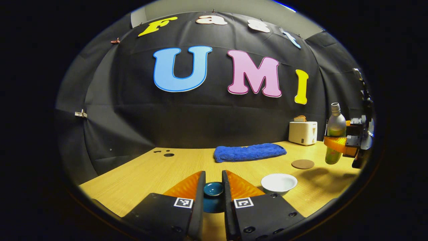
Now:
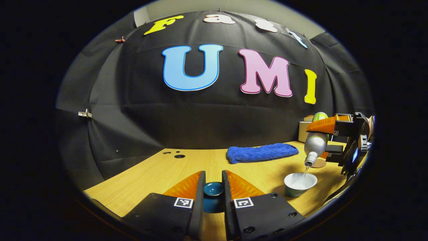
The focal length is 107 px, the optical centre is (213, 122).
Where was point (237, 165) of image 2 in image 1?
[223, 164]
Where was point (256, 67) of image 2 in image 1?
[244, 67]
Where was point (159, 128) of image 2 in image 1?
[150, 127]
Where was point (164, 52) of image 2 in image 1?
[155, 54]
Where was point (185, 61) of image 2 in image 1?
[174, 63]
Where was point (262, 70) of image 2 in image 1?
[250, 71]
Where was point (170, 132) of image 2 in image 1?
[160, 131]
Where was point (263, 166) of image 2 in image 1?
[248, 166]
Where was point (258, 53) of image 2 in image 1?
[247, 53]
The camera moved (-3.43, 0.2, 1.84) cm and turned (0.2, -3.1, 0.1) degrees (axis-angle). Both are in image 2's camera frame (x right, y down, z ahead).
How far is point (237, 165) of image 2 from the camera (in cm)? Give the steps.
Same point in image 1: (223, 164)
Lens distortion: too large to triangulate
Depth by eye ≈ 38.7 cm
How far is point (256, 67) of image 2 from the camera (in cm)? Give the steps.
Same point in image 1: (244, 67)
Lens distortion: too large to triangulate
Depth by eye ≈ 49.0 cm
